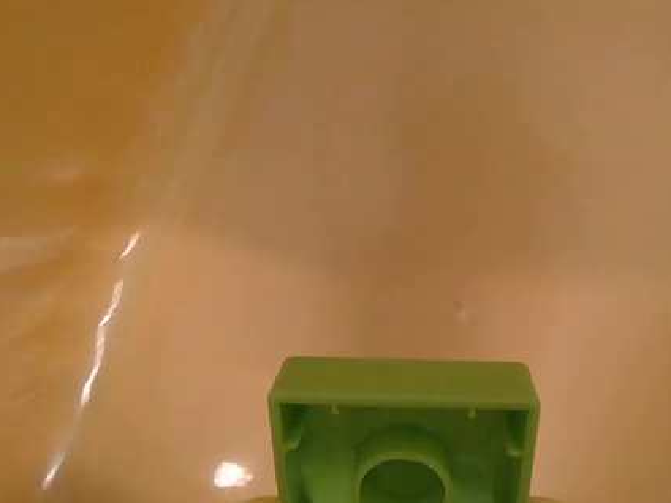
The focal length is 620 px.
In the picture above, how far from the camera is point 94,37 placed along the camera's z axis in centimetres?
9.6

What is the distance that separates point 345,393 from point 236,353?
6.7 centimetres

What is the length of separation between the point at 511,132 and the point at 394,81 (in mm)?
24

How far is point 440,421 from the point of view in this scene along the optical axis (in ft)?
0.248

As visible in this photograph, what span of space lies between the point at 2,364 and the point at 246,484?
0.192 feet

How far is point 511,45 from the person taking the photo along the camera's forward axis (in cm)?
11.4

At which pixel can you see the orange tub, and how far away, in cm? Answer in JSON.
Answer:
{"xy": [561, 158], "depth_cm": 11.7}

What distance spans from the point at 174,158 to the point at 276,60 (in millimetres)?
27

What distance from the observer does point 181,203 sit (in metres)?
0.129

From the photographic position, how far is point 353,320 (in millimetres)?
130

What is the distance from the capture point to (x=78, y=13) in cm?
9.2

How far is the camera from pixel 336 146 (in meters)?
0.123

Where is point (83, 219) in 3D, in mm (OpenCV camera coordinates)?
(-44, -5, 114)

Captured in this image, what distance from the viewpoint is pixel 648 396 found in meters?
0.123

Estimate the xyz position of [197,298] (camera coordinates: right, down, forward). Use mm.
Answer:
(-29, 10, 134)
